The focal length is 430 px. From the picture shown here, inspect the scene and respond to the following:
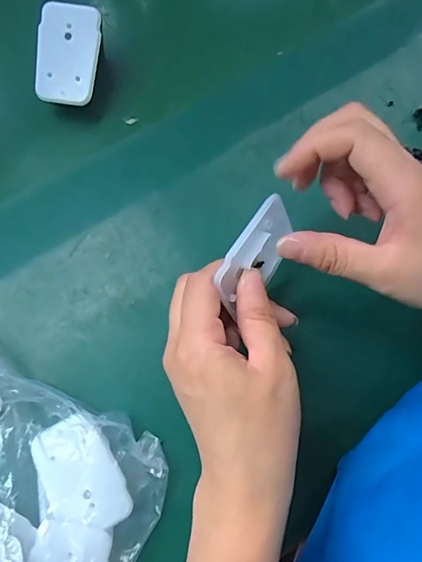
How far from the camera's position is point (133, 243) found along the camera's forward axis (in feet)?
1.016

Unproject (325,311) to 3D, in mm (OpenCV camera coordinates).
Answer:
(77, 20, 292)

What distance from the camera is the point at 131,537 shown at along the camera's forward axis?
0.261 meters

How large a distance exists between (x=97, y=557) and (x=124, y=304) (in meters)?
0.153

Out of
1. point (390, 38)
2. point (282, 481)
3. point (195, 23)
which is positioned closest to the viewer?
point (282, 481)

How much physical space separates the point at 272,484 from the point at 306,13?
441mm

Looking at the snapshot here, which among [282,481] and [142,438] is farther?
[142,438]

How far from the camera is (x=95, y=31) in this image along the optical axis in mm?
312

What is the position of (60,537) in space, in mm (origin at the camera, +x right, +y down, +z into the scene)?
(-87, 149, 251)

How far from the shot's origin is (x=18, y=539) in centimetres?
24.8

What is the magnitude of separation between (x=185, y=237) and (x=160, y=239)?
18 mm

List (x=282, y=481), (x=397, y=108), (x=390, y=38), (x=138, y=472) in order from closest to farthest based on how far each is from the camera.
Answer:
(x=282, y=481) → (x=138, y=472) → (x=397, y=108) → (x=390, y=38)

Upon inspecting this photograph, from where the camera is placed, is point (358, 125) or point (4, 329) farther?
point (4, 329)

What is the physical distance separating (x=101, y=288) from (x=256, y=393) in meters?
0.150

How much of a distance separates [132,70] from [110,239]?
98.4 centimetres

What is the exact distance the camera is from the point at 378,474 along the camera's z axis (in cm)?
22.0

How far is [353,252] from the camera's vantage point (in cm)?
21.7

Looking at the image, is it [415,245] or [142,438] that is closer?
[415,245]

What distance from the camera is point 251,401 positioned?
0.194 meters

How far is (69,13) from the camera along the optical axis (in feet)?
1.017

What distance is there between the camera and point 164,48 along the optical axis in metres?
1.033

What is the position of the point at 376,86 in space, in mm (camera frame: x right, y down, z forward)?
(132, -155, 344)

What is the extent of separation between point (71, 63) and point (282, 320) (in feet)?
0.787
